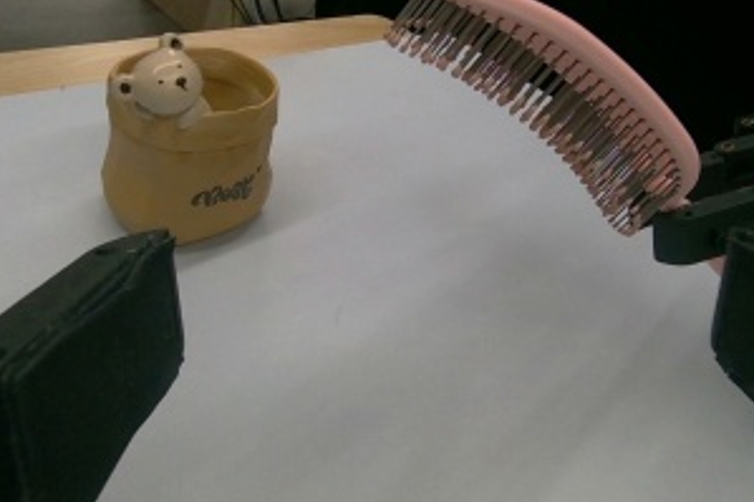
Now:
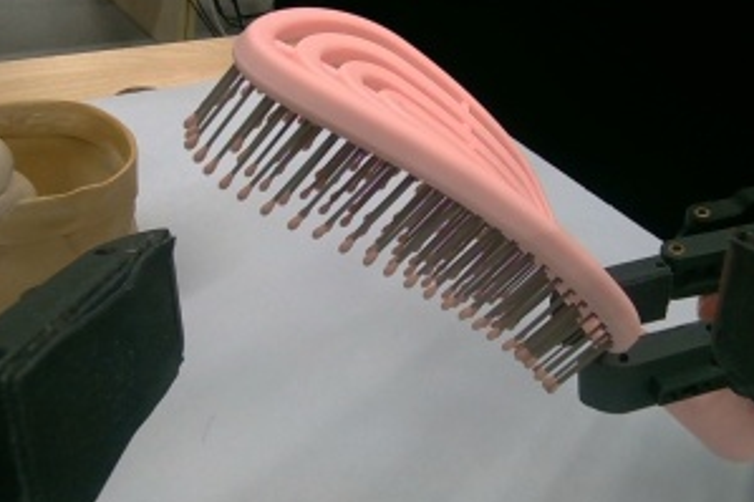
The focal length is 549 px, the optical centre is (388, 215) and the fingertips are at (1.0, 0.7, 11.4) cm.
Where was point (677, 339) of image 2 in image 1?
[732, 197]
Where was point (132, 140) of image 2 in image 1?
[274, 78]
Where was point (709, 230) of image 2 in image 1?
out of view
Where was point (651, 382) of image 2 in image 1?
[711, 233]
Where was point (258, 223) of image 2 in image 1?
[354, 166]
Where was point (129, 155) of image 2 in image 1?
[272, 90]
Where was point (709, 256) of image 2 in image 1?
out of view
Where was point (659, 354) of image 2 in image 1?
[717, 208]
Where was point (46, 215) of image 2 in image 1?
[219, 128]
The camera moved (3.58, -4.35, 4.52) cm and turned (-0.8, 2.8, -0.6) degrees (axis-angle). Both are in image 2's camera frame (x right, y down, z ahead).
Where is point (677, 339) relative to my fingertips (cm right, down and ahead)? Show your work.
Match in image 1: (732, 197)
Lens distortion: small
Without the rotation = (732, 197) rotated by (0.8, -2.8, 0.6) degrees = (696, 193)
Disparity in y = 193 - 339 = -146 px
Pixels from centre = 193 - 215 = -22 px
Depth = (focal length * move down - pixels from centre * move ahead) / disparity = (549 * (-4.35) - (-22) * 4.52) / (-146) = (-2388.15 - (-99.44)) / (-146) = -2288.71 / (-146) = 15.7 cm
Right of the camera = (x - centre x) * depth / focal length = (677 - 388) * 15.7 / 549 = 8.3 cm
Down from the camera = (y - centre y) * depth / focal length = (339 - 215) * 15.7 / 549 = 3.5 cm
From the fingertips = (right, down, depth) - fingertips = (8.3, 3.5, 15.7) - (1.0, 0.7, 11.4) = (7.3, 2.8, 4.3) cm
Between the fingers? no
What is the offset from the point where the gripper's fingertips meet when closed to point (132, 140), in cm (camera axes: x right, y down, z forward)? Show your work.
Match in image 1: (274, 78)
Lens distortion: small
Without the rotation = (274, 78) rotated by (0.8, -2.8, 0.6) degrees = (247, 67)
Disparity in x = 247 - 132 = 115 px
Pixels from centre = 247 - 388 = -141 px
Depth = (focal length * move right - pixels from centre * move ahead) / disparity = (549 * 3.58 - (-141) * 4.52) / 115 = (1965.42 - (-637.32)) / 115 = 2602.74 / 115 = 22.6 cm
Right of the camera = (x - centre x) * depth / focal length = (132 - 388) * 22.6 / 549 = -10.5 cm
Down from the camera = (y - centre y) * depth / focal length = (140 - 215) * 22.6 / 549 = -3.1 cm
From the fingertips = (right, down, depth) - fingertips = (-10.5, -3.1, 22.6) - (1.0, 0.7, 11.4) = (-11.5, -3.8, 11.2) cm
Between the fingers? no
